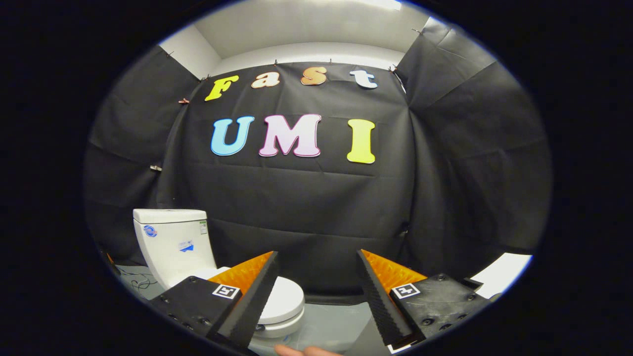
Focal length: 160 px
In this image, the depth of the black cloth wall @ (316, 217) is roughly 0.808 m.
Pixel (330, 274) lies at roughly 0.738 m from the camera.
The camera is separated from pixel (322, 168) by 0.863 m.
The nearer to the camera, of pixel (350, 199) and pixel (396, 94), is pixel (350, 199).
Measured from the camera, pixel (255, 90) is 1.030 m away.
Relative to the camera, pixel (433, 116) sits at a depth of 0.672 m.
